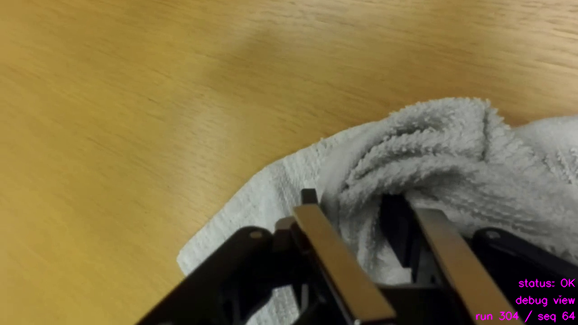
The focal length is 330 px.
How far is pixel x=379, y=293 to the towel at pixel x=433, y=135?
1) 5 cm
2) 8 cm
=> 2
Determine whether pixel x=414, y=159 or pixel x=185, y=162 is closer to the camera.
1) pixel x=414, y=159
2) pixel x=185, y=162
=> 1
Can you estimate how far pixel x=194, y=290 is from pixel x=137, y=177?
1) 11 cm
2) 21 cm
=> 2
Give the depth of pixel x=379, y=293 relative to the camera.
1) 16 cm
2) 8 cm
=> 2
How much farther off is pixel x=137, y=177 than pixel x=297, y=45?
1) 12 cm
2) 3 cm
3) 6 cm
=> 3
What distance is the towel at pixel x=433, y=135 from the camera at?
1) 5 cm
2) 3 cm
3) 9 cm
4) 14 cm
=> 4
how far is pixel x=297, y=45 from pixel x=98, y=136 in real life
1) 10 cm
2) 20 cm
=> 2
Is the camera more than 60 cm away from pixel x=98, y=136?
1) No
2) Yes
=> 1
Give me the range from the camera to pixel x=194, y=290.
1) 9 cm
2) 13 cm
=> 1
